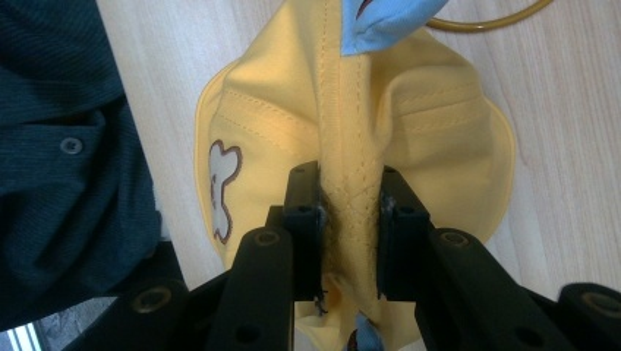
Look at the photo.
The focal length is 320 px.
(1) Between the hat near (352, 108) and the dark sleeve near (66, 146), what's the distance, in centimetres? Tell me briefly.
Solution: Around 24.2cm, point to point.
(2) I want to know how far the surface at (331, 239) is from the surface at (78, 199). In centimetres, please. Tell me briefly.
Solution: The distance is about 26.5cm.
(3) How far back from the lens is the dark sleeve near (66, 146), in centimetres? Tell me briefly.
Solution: 23.3cm from the camera.
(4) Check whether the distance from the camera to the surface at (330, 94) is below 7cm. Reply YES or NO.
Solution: NO
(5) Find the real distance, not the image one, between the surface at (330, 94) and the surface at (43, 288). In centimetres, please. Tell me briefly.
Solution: Just about 33.3cm.
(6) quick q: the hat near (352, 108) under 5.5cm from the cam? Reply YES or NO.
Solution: NO
